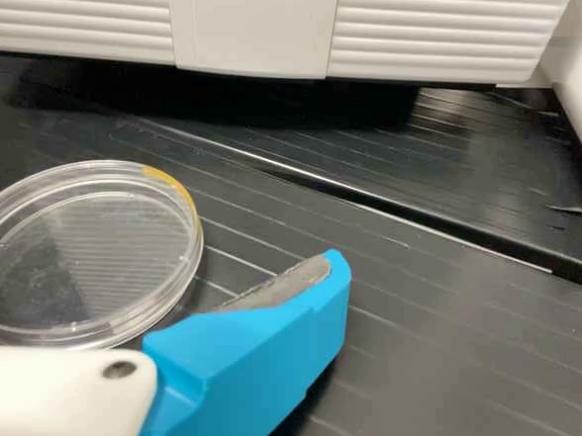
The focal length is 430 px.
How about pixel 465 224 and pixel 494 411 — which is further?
pixel 465 224

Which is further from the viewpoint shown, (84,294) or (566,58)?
(566,58)

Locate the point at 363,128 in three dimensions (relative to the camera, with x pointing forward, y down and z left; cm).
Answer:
(28.7, -6.0, -4.9)

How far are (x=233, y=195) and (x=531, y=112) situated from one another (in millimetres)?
234

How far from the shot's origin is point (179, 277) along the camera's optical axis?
0.590 ft

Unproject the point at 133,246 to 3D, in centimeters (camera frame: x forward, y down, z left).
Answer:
(19.8, 1.3, 7.3)

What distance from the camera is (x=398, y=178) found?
25.1 centimetres

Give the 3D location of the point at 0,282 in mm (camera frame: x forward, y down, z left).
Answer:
(180, 27, 121)

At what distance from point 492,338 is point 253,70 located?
0.181m

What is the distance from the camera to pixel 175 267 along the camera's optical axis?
18.9cm

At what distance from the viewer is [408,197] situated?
0.789 ft

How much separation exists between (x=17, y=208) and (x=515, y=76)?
27.5cm

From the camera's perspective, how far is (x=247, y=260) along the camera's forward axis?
0.199 meters

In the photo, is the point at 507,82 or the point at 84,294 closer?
the point at 84,294

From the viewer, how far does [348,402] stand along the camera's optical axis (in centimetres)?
15.7

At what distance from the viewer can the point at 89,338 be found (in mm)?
160

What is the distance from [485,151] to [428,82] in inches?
2.42

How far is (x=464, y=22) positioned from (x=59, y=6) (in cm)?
21.1

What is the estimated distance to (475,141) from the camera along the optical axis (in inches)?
11.23

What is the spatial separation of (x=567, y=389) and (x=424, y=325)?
5.5 centimetres

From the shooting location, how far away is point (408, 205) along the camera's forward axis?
235 mm
